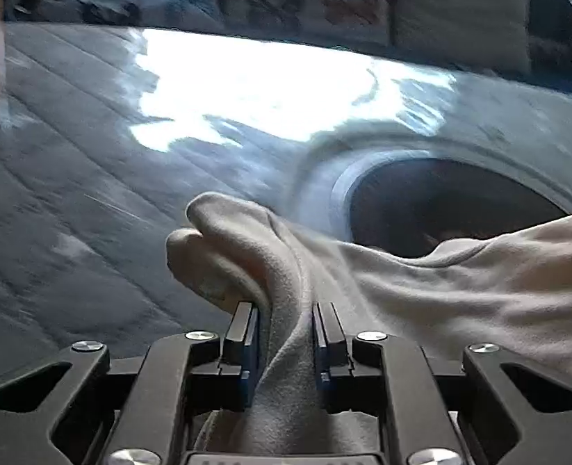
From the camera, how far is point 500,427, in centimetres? 7.4 cm.
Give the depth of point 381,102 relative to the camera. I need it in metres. 0.515 m.
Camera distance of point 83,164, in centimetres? 33.6 cm.
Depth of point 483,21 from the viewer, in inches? 71.3 in.
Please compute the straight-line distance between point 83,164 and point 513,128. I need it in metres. 0.454 m.
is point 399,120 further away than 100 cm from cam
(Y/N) N.
